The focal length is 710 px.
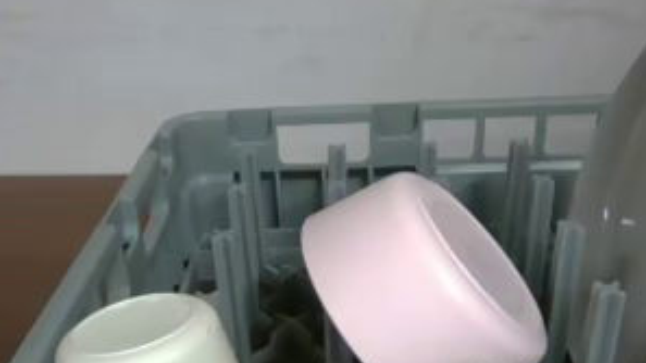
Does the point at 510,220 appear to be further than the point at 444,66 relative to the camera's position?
No

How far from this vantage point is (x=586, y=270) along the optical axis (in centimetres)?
36.1

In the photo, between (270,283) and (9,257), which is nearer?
(270,283)

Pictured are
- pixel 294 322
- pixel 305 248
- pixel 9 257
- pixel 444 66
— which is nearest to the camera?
pixel 305 248

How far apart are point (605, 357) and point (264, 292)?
0.677 ft

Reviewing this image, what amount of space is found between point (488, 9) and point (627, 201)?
0.250 m

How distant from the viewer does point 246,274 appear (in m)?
0.381

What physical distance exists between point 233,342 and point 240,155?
16.5 cm

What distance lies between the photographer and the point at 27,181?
64.2cm

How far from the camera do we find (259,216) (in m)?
0.460

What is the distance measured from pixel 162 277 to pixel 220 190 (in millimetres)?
102

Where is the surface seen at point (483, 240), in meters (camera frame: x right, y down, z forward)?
(0.072, 0.027, 0.316)

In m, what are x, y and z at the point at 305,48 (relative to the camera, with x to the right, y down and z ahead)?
(-0.014, -0.106, 0.589)

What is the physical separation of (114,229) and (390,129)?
0.704ft

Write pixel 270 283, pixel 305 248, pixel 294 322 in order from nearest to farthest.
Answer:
pixel 305 248, pixel 294 322, pixel 270 283

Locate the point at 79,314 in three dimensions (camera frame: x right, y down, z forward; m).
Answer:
(-0.095, 0.052, 0.270)

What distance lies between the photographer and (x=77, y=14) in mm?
593

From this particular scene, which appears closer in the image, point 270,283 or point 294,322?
point 294,322

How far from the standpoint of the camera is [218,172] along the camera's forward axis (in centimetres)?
47.9

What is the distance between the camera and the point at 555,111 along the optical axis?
0.468m

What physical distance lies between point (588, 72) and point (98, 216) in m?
0.408

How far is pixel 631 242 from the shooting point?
1.154 feet

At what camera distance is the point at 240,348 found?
349mm
